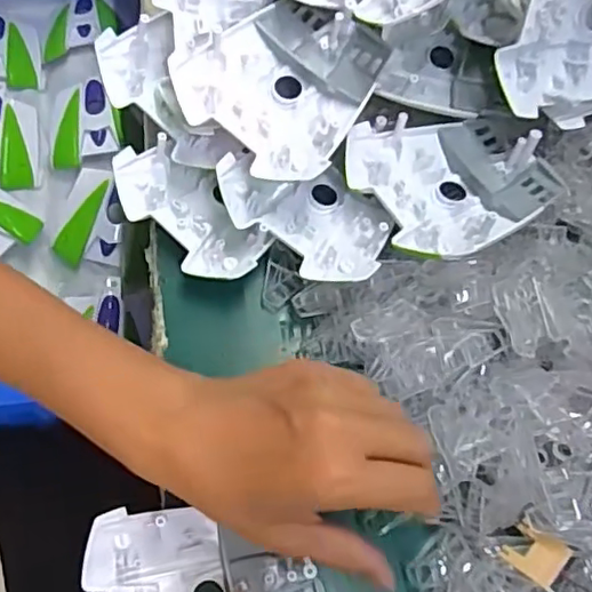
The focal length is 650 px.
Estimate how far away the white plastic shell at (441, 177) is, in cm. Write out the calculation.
Edges: (346, 180), (563, 190)
Physical size: about 12.2 cm
Size in the image = sqrt((563 - 346)^2 + (190 - 180)^2) = 217 px
Distance = focal length * physical size / size in the image = 650 * 12.2 / 217 = 36.5 cm
